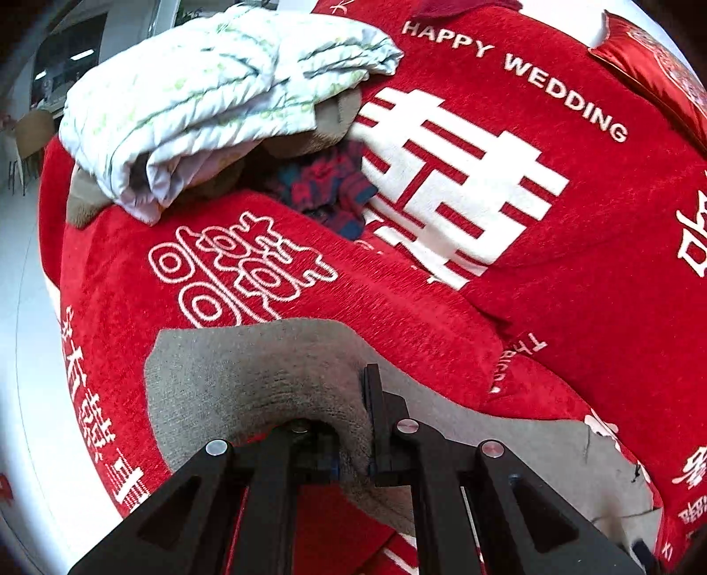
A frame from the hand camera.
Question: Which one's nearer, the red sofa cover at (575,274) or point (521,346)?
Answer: red sofa cover at (575,274)

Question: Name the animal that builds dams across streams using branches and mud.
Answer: The beaver builds dams from branches and mud.

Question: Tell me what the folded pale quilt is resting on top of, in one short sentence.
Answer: It is resting on other folded fabrics on the red cover.

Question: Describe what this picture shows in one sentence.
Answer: A black robot gripper is over a grey piece of clothing on a red cover decorated with white lettering and Chinese characters, with a folded pale quilt and other fabrics nearby.

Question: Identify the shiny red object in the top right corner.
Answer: It is a red cushion with a pattern on it.

